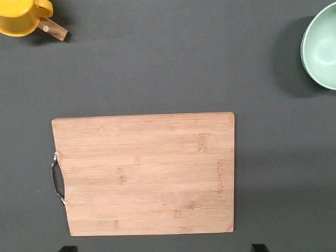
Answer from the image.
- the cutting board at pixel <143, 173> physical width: 32.6 centimeters
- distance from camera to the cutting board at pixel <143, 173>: 55.4 centimeters
